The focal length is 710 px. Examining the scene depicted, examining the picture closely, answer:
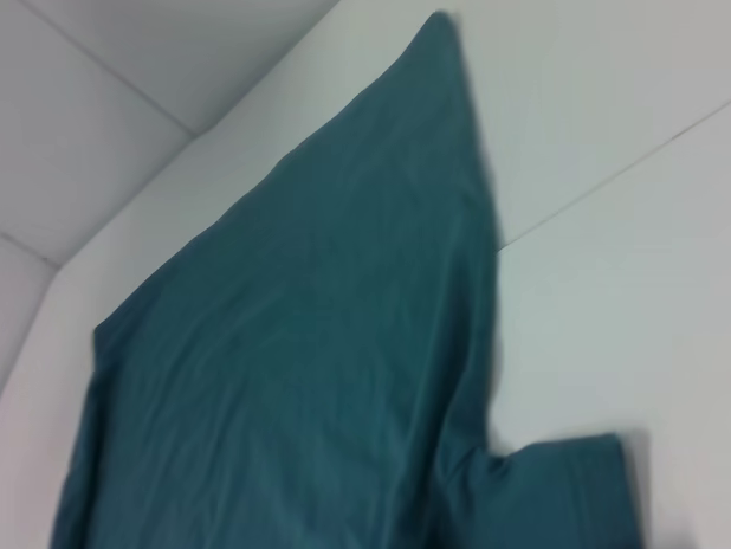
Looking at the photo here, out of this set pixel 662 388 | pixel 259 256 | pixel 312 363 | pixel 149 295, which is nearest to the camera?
pixel 662 388

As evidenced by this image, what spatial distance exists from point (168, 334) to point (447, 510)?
0.45 metres

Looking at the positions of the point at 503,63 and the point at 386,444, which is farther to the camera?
the point at 503,63

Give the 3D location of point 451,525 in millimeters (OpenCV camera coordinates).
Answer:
(37, 109, 312)

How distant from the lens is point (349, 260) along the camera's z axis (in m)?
0.53

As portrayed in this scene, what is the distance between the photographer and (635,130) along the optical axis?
378 millimetres

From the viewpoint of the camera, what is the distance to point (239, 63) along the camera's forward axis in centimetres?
96.2

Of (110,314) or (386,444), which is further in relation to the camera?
(110,314)

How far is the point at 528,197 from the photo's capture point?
1.353 ft

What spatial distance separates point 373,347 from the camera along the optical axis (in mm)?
441

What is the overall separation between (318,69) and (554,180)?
48.0 cm

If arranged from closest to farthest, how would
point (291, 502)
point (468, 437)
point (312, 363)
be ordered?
point (468, 437), point (291, 502), point (312, 363)

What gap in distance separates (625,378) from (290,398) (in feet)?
0.80

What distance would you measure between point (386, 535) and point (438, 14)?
1.544ft

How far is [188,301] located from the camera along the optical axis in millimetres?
717

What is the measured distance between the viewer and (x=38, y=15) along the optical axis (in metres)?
0.92

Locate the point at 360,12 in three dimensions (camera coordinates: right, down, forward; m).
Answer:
(-0.006, -0.297, 0.820)

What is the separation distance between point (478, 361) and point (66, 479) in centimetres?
44.2

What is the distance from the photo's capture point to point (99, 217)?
1.17m

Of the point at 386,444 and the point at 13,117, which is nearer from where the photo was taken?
the point at 386,444

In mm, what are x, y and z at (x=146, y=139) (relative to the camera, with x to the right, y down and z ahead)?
(-319, -197, 1057)

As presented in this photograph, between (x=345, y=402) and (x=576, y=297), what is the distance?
0.514 ft

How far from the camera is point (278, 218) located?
2.190 feet
